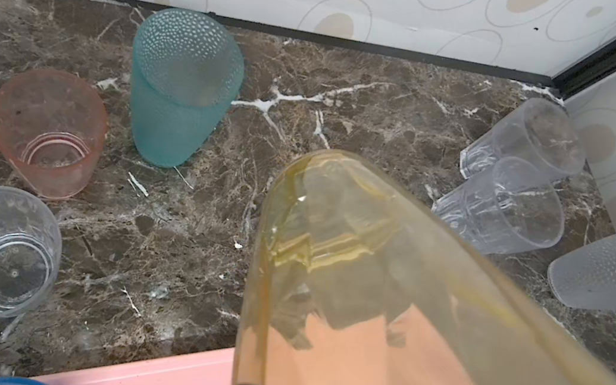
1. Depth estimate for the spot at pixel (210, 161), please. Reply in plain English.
Looking through the camera, the spot at pixel (210, 161) is about 37.6 centimetres away.
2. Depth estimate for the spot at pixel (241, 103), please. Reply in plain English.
Looking through the camera, the spot at pixel (241, 103) is about 41.7 centimetres away.
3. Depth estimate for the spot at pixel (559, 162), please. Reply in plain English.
Looking through the camera, the spot at pixel (559, 162) is about 49.5 centimetres away.
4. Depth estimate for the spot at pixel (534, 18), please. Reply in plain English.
Looking through the camera, the spot at pixel (534, 18) is about 61.3 centimetres away.
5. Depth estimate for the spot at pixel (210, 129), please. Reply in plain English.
Looking through the camera, the spot at pixel (210, 129) is about 30.5 centimetres away.
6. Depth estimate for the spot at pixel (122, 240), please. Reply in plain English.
Looking through the camera, the spot at pixel (122, 240) is about 31.2 centimetres away.
